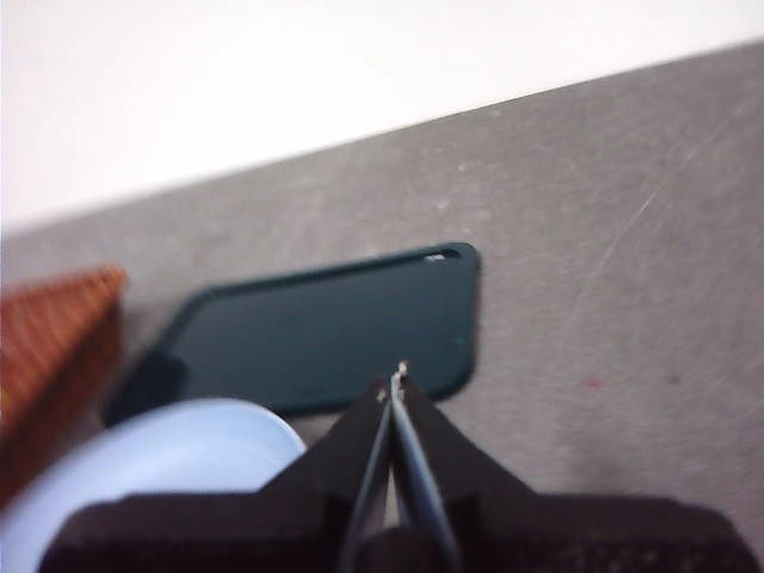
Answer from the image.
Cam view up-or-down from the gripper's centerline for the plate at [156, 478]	Down
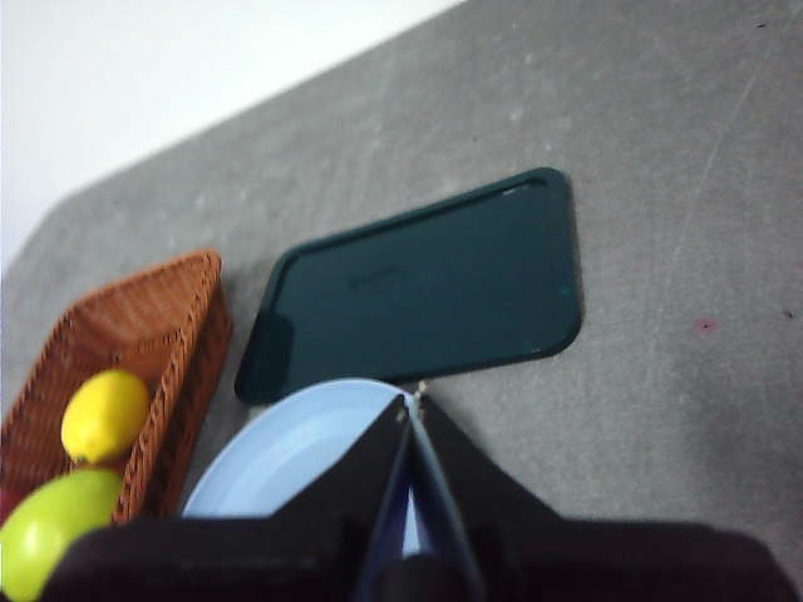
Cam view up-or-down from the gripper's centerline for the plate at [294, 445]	Down
